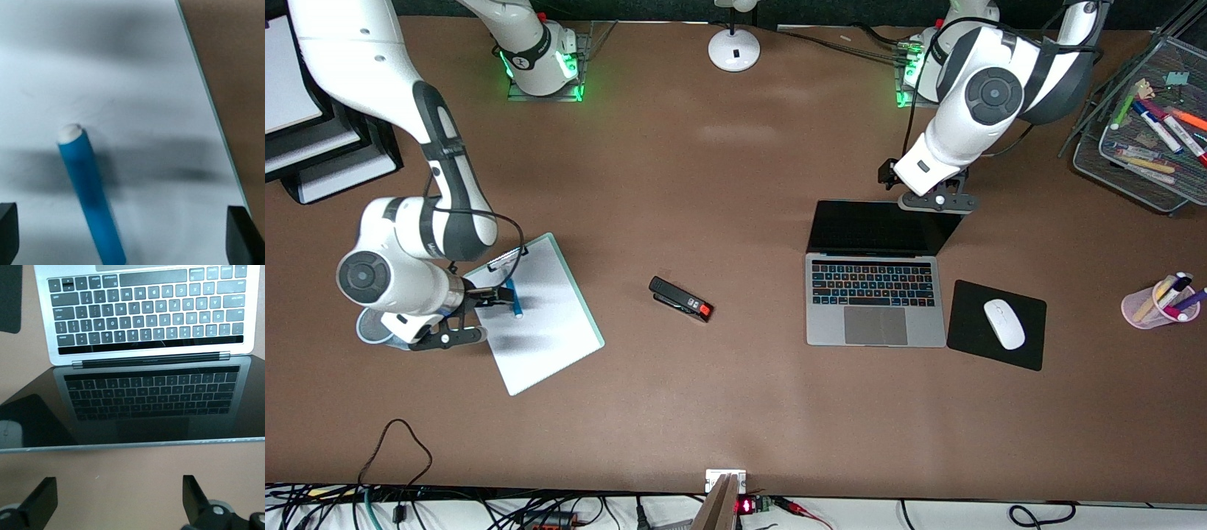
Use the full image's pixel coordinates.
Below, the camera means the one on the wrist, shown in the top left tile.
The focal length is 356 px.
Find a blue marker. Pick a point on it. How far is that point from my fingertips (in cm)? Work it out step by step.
Where the fingertips would meet: pixel (125, 214), depth ≈ 16.4 cm
Blue marker: pixel (89, 202), depth ≈ 21.0 cm
Ahead = object depth - fingertip depth = 21.0 - 16.4 = 4.6 cm
Right of the fingertips ≈ -2.5 cm
Down from the fingertips ≈ 1.0 cm
Distance = sqrt(ahead^2 + right^2 + down^2) = sqrt(4.6^2 + (-2.5)^2 + 1.0^2) = 5.3 cm
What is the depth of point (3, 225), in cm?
13.4
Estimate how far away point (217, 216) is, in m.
0.228
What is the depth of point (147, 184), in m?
0.221
